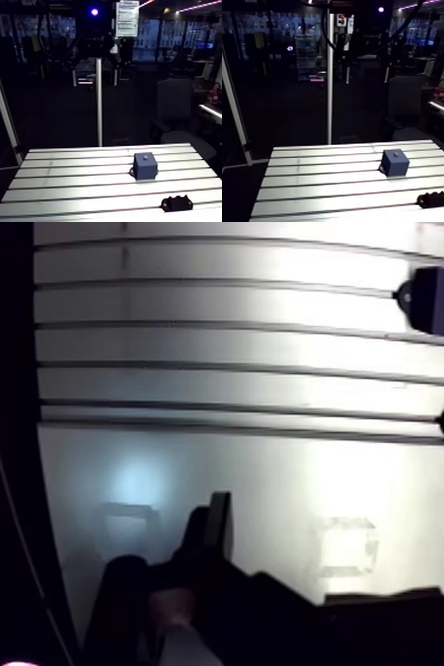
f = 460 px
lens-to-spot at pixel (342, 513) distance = 572 millimeters
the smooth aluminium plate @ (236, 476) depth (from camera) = 565 millimeters
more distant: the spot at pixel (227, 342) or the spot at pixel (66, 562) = The spot at pixel (66, 562)
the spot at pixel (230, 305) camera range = 506 millimeters
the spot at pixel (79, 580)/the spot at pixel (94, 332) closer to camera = The spot at pixel (94, 332)
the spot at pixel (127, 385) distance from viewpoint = 549 millimeters
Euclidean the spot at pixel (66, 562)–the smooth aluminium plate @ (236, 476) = 294 millimeters
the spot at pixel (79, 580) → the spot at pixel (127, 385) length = 309 millimeters
